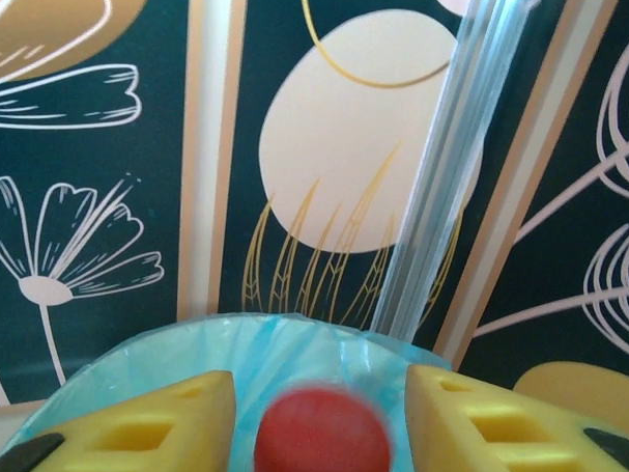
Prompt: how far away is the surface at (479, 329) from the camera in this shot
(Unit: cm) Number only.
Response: 43.4

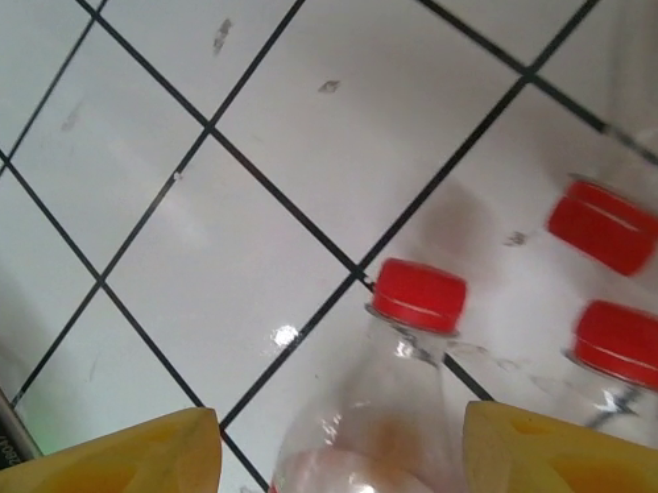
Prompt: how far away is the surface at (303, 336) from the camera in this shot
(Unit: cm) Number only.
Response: 22.5

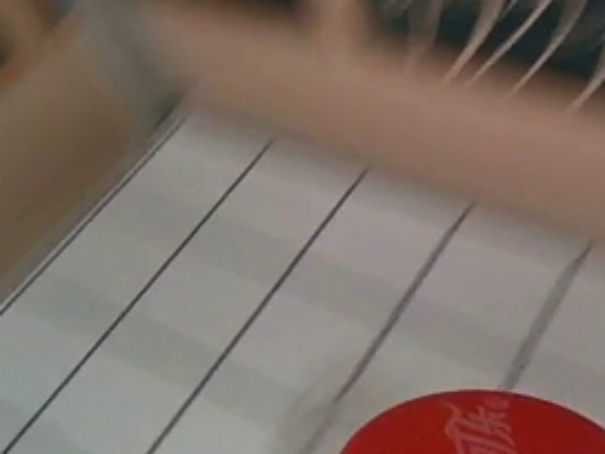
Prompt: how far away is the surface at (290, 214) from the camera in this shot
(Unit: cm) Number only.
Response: 73.2

